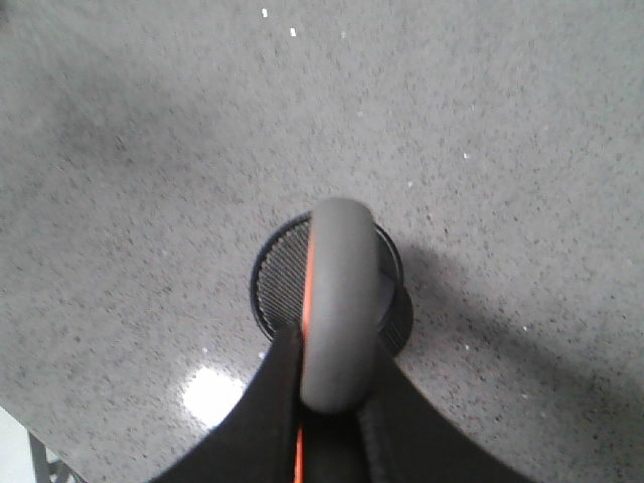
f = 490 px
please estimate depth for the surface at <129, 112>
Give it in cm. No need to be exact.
Approximately 50 cm.
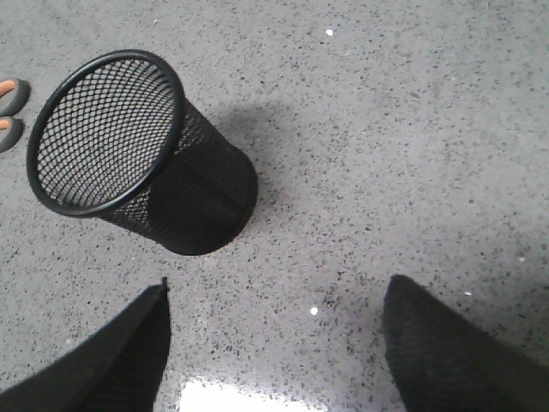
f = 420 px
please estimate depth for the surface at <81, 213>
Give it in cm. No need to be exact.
Approximately 18 cm.
